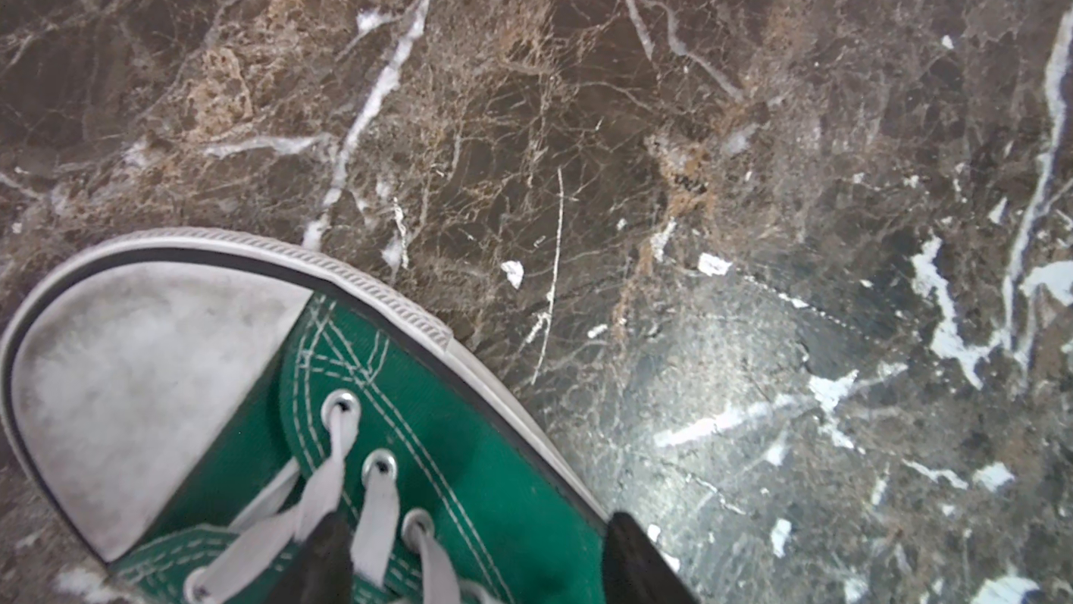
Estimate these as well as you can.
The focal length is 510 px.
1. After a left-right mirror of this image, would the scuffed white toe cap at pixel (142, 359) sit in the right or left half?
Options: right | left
right
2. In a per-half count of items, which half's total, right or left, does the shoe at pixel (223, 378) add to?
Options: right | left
left
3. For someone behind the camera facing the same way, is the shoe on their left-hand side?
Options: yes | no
yes
